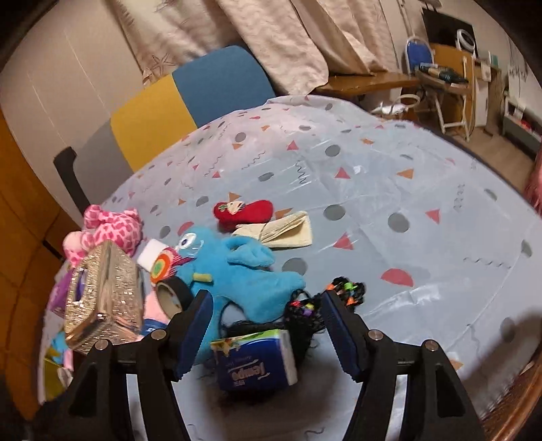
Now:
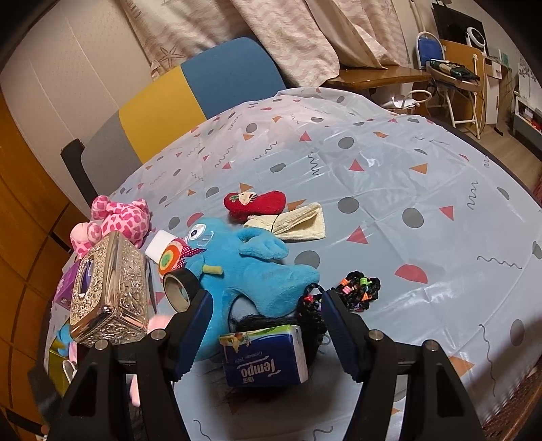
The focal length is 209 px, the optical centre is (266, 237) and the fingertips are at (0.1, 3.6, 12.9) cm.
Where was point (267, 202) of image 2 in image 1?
[254, 210]
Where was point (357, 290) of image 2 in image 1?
[342, 295]
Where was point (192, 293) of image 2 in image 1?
[184, 299]
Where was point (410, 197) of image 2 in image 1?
[395, 202]
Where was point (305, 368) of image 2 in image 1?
[293, 371]
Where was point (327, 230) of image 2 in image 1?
[314, 237]
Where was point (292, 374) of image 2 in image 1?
[281, 376]
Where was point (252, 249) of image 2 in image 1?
[239, 257]
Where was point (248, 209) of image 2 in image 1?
[237, 218]
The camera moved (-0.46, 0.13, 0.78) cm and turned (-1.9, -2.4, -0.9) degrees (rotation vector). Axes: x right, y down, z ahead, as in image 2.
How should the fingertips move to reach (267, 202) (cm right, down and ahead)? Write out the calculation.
Same point in image 1: (254, 210)
Lens distortion: small
With the camera's turn undone = (254, 210) rotated by (1.9, 2.4, 0.9) degrees = (263, 203)
Parallax in x = 263 - 267 = -4 px, too small to triangulate
Depth by eye: about 30.1 cm
Right of the camera = (x - centre x) * depth / focal length = (267 - 266) * 30.1 / 209 = 0.1 cm
Down from the camera = (y - centre y) * depth / focal length = (202 - 237) * 30.1 / 209 = -5.0 cm
From the fingertips = (right, down, depth) - fingertips = (0.1, -5.0, 30.1) - (0.1, 3.6, 12.9) = (0.0, -8.6, 17.2) cm
Between the fingers? no
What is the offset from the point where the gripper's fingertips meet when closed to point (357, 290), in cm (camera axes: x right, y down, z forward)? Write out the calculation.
Same point in image 1: (342, 295)
Lens distortion: small
With the camera's turn undone = (342, 295) rotated by (1.9, 2.4, 0.9) degrees = (350, 290)
Parallax in x = 350 - 357 = -7 px, too small to triangulate
Depth by eye: about 16.4 cm
Right of the camera: about 7.9 cm
Down from the camera: about 4.6 cm
From the fingertips = (right, down, depth) - fingertips = (7.9, 4.6, 16.4) - (0.1, 3.6, 12.9) = (7.8, 1.0, 3.5) cm
Between the fingers? no
